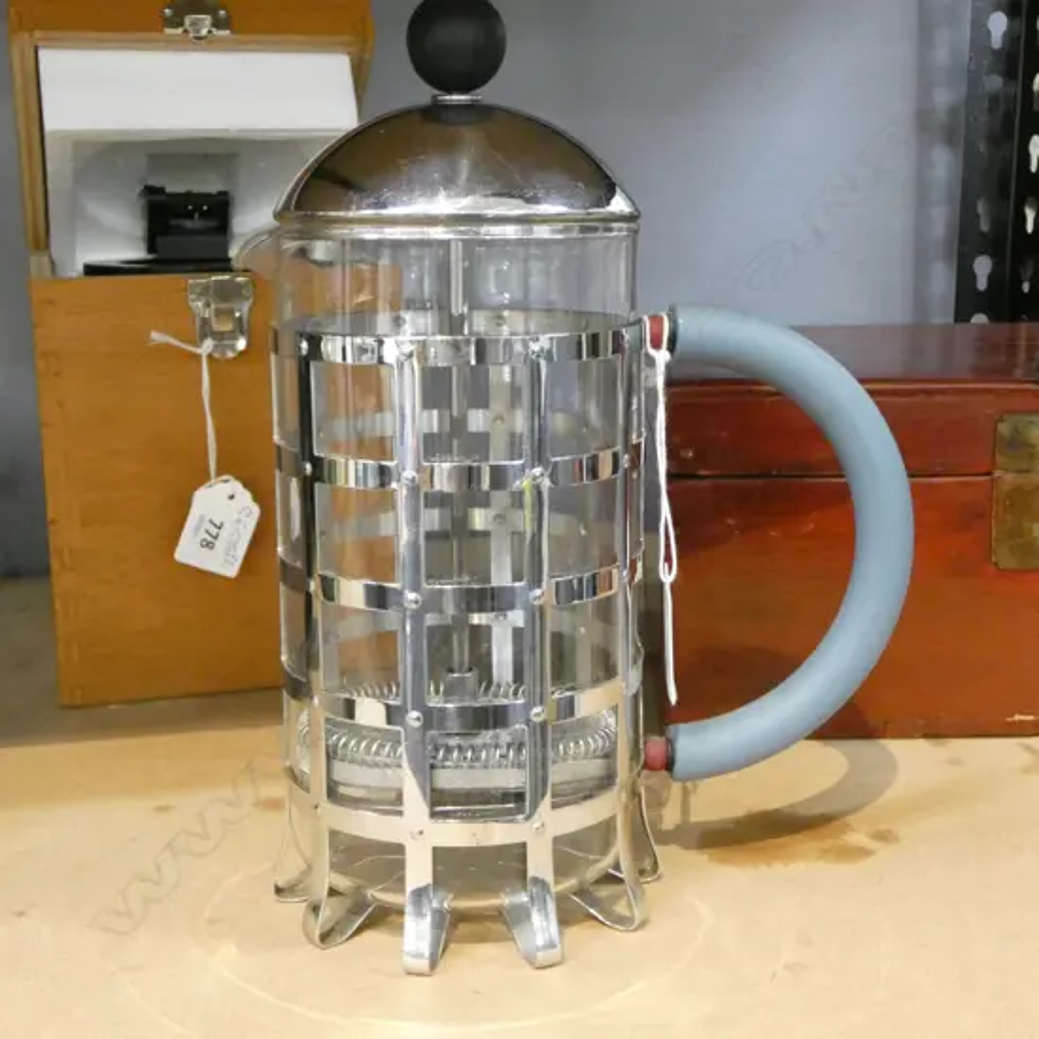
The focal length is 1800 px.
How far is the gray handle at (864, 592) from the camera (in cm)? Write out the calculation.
Edges: (727, 310), (721, 776)
True size ≈ 12.9 cm
Apparent size = √((727 − 721)² + (776 − 310)²) = 466 px
Distance from the camera = focal length × true size ÷ apparent size = 1800 × 12.9 ÷ 466 = 49.8 cm
